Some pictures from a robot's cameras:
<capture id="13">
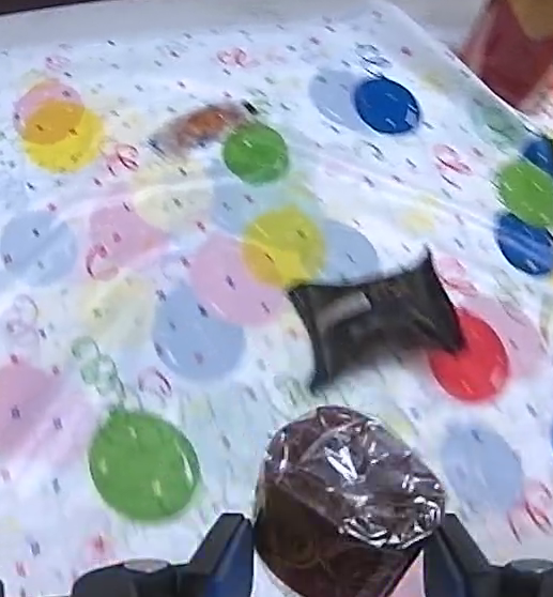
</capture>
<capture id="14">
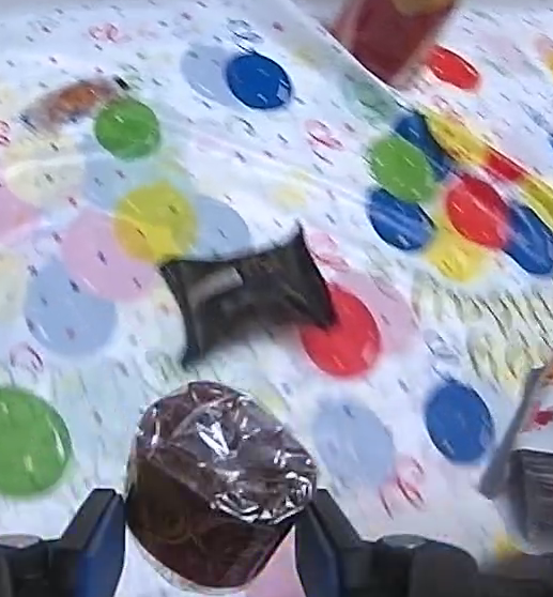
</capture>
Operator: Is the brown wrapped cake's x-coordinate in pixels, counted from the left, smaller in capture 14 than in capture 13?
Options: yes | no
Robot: yes
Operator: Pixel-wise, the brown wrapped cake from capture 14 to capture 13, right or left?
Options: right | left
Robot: right
